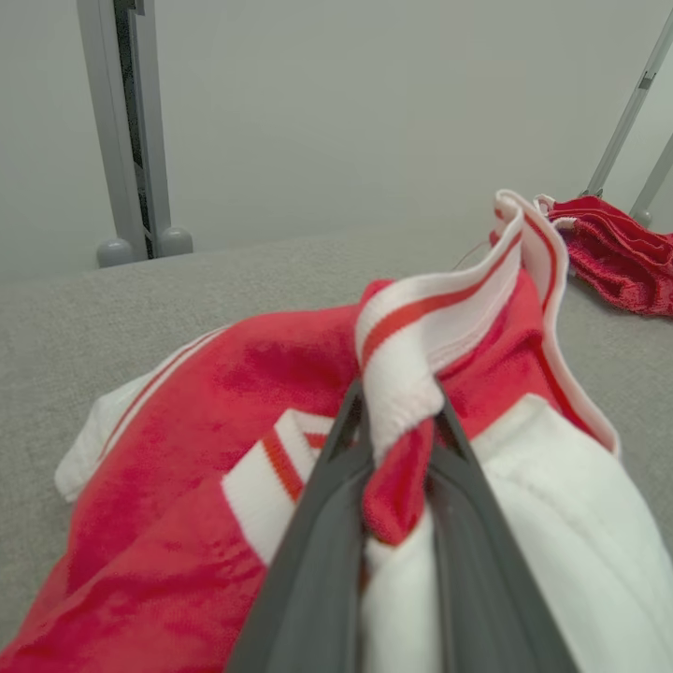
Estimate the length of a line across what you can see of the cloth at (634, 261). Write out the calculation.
Physical size ≈ 6.3 cm
Edge pixels: (616, 304), (648, 230)
Size in the image = sqrt((648 - 616)^2 + (304 - 230)^2) = 81 px
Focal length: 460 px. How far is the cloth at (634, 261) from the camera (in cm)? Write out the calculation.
Depth = focal length * physical size / size in the image = 460 * 6.3 / 81 = 35.8 cm
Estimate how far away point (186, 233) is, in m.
0.574
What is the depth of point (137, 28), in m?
0.424
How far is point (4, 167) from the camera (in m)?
0.409
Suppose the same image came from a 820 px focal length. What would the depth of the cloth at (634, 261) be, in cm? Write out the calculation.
Depth = focal length * physical size / size in the image = 820 * 6.3 / 81 = 63.8 cm
